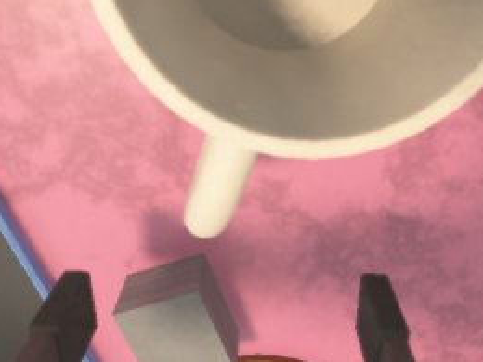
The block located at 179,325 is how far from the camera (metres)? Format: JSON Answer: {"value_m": 0.180}
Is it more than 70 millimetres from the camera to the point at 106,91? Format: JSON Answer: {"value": true}
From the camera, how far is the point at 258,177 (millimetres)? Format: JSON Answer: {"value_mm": 182}
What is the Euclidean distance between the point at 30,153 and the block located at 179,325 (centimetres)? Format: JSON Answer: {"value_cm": 8.0}
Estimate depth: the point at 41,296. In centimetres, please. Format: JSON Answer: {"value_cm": 19.5}
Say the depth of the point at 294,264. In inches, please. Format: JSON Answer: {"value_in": 7.8}
